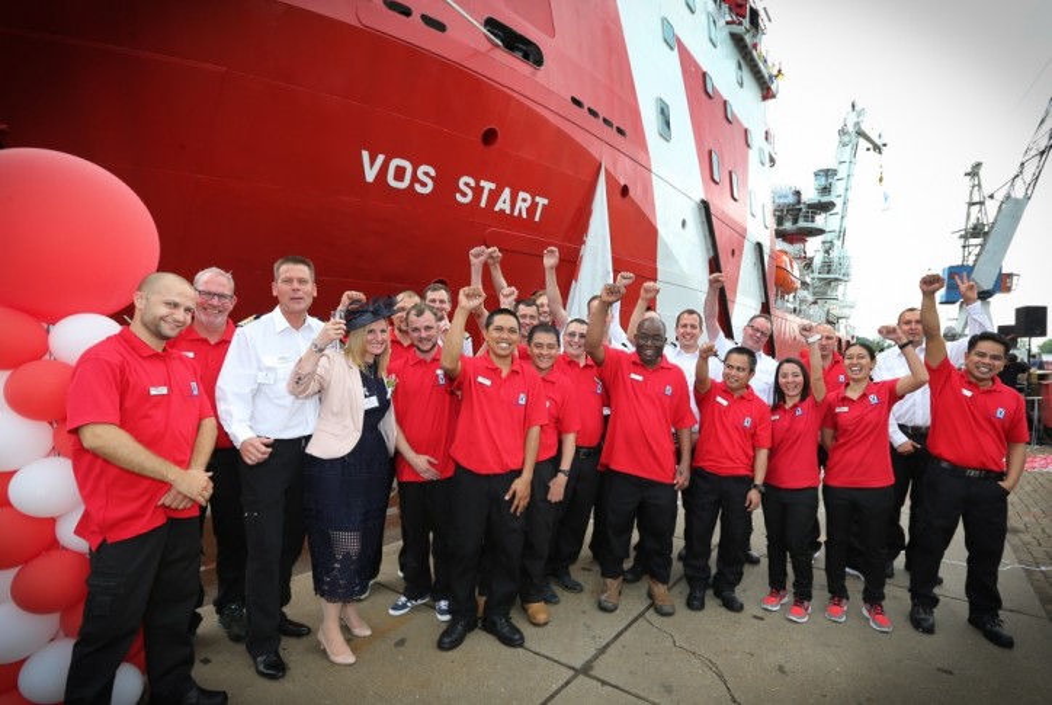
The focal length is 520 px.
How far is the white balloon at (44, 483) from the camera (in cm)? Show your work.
Edge pixels: (7, 493), (79, 494)
Real size ≈ 29.8 cm
Apparent size = √((79 - 7)² + (494 - 493)²) = 72 px
Depth = focal length × real size / apparent size = 520 × 29.8 / 72 = 215.2 cm
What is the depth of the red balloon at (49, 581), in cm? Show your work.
Edge pixels: (11, 583), (86, 583)
Real size ≈ 31.4 cm
Apparent size = 86 - 11 = 75 px
Depth = focal length × real size / apparent size = 520 × 31.4 / 75 = 217.7 cm
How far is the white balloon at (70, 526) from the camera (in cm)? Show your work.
Edge pixels: (79, 505), (85, 554)
Real size ≈ 20.7 cm
Apparent size = √((85 - 79)² + (554 - 505)²) = 49 px
Depth = focal length × real size / apparent size = 520 × 20.7 / 49 = 219.7 cm
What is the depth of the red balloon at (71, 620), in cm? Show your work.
Edge pixels: (80, 601), (74, 639)
Real size ≈ 16.3 cm
Apparent size = √((80 - 74)² + (639 - 601)²) = 38 px
Depth = focal length × real size / apparent size = 520 × 16.3 / 38 = 223.1 cm
